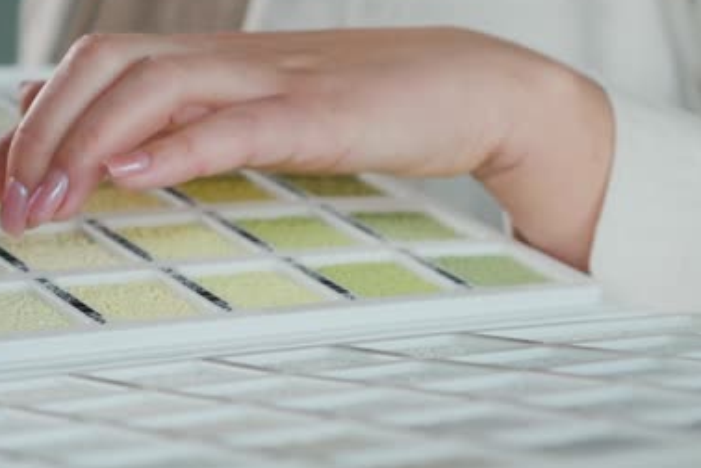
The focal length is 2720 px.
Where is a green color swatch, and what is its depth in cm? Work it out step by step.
Pixel: (134, 301)
Opposite edges: (69, 288), (197, 309)
Size in the image = √((197 - 69)² + (309 - 288)²) = 130 px
Real size ≈ 3.0 cm
Depth = focal length · real size / size in the image = 2720 · 3.0 / 130 = 62.8 cm
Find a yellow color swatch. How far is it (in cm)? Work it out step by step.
Pixel: (182, 242)
Opposite edges: (117, 231), (243, 249)
Size in the image = √((243 - 117)² + (249 - 231)²) = 127 px
Real size ≈ 3.1 cm
Depth = focal length · real size / size in the image = 2720 · 3.1 / 127 = 66.4 cm
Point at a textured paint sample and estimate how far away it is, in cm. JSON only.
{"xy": [6, 312], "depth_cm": 61.0}
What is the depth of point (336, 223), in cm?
68.8
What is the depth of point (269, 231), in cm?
67.6
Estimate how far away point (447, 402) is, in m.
0.522
